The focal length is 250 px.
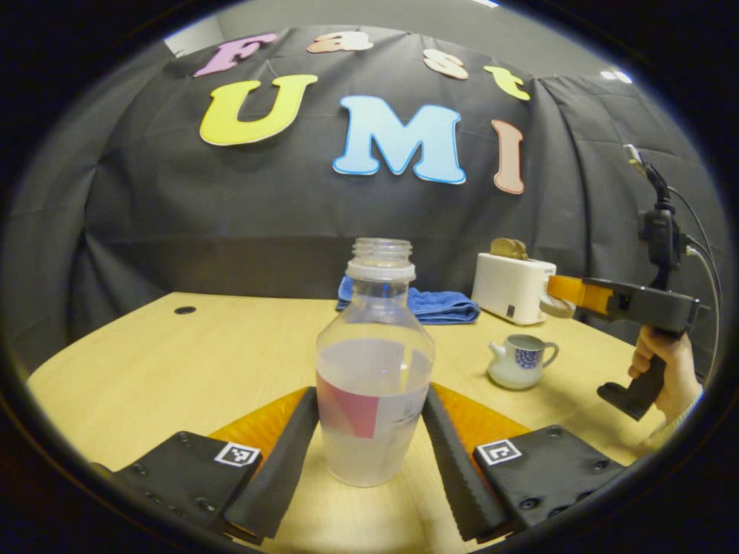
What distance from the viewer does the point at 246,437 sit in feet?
0.245

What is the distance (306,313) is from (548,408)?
508 millimetres

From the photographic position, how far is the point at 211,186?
1.733ft

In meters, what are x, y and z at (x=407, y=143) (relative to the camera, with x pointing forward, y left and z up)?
(0.567, -0.103, 0.410)

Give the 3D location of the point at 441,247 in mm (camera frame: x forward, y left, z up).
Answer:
(639, -194, 91)

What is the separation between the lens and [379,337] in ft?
0.332

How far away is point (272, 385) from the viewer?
26.3cm

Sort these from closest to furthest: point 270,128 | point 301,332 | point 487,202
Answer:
point 301,332, point 270,128, point 487,202

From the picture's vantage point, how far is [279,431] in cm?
8.4

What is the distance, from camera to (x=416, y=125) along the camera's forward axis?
0.563 meters

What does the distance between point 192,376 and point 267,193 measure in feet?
1.646

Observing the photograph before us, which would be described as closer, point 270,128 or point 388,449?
point 388,449

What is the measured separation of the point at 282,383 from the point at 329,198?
0.483 metres

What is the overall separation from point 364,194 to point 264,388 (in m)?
0.525

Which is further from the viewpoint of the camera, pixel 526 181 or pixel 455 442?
pixel 526 181

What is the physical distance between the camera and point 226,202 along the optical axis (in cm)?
54.4

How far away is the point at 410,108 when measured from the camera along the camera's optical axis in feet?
1.812
